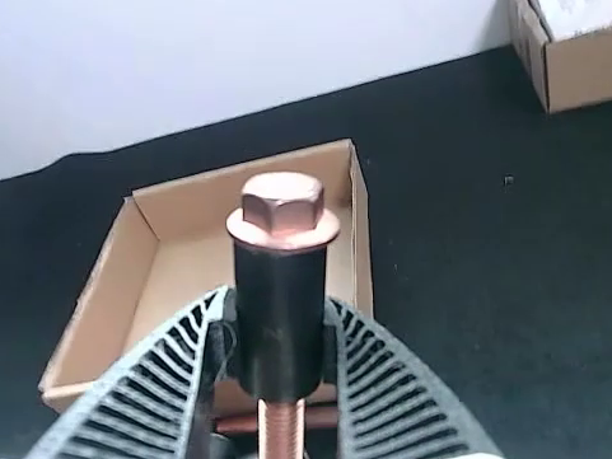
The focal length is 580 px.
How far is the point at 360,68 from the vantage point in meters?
0.494

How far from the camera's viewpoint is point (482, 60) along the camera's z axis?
0.467m

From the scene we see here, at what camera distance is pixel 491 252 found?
1.055 ft

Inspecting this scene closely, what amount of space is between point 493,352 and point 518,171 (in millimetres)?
133

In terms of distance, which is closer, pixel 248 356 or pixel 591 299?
pixel 248 356

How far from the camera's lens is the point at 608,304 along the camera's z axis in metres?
0.275

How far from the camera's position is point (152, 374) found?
102 millimetres

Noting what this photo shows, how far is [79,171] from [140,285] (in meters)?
0.253

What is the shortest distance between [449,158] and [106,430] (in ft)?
1.112

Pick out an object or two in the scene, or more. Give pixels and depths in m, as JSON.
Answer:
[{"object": "sleeve", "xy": [278, 276], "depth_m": 0.111}, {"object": "bolt", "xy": [278, 210], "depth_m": 0.107}]

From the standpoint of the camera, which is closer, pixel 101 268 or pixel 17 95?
pixel 101 268

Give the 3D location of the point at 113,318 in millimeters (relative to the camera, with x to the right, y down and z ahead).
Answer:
(-117, 54, 350)

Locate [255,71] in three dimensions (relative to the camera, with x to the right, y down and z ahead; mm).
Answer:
(-44, -138, 499)

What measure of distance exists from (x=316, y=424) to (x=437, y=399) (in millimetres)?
190

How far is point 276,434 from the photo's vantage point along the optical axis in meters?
0.131

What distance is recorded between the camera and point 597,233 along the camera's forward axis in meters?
0.306

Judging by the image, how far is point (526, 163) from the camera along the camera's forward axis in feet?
1.190

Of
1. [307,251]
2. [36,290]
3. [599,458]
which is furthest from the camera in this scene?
[36,290]
